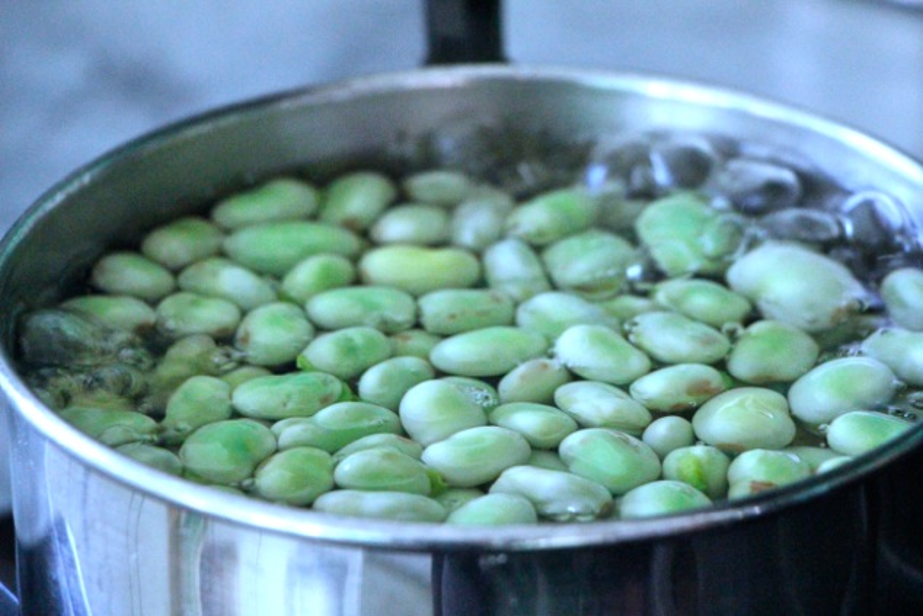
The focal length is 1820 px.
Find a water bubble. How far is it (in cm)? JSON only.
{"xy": [759, 185], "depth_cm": 38.7}
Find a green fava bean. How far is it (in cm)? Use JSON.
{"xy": [801, 290], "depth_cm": 35.1}
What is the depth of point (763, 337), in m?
0.34
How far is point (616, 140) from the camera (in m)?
0.40
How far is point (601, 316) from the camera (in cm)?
34.8
